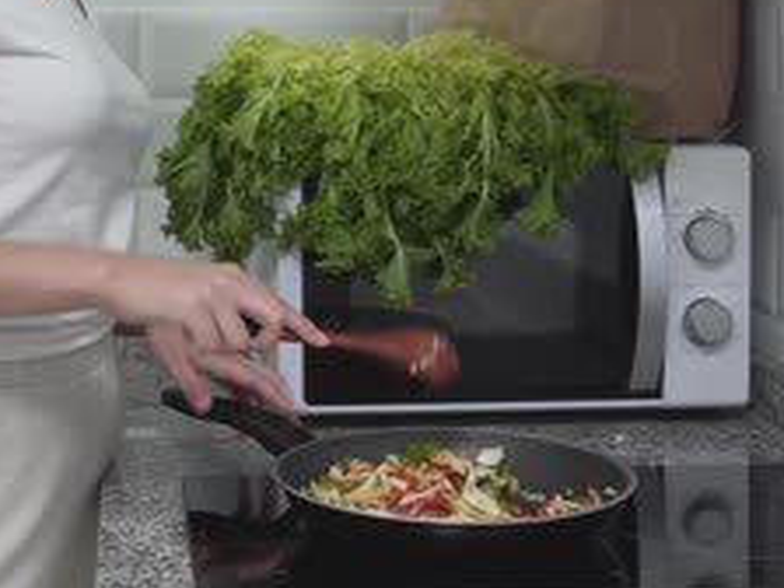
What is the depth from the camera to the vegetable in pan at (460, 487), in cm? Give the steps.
Opposite edges: (313, 479), (617, 495)
Physical span across the line of sight ≈ 22.5 cm
Span in the image = √((617 − 313)² + (495 − 479)²) = 304 px
Focal length ≈ 1600 px
Depth = focal length × physical span ÷ span in the image = 1600 × 22.5 ÷ 304 = 118.4 cm
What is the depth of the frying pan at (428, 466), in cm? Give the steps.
Opposite edges: (169, 407), (633, 472)
Physical span across the line of sight ≈ 35.9 cm
Span in the image = √((633 − 169)² + (472 − 407)²) = 469 px
Depth = focal length × physical span ÷ span in the image = 1600 × 35.9 ÷ 469 = 122.5 cm
